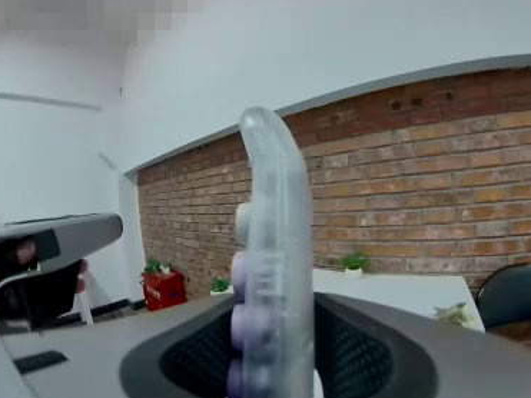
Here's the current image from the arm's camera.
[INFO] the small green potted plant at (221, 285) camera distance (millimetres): 635
